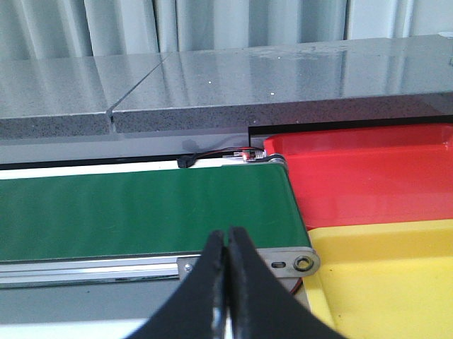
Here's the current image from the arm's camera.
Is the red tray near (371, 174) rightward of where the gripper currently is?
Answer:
yes
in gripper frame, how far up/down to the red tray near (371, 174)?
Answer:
0.122 m down
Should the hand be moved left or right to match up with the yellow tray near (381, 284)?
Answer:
right
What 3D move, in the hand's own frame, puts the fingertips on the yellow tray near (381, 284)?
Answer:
0.140 m right / 0.145 m down / 0.158 m forward
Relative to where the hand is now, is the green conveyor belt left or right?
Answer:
left
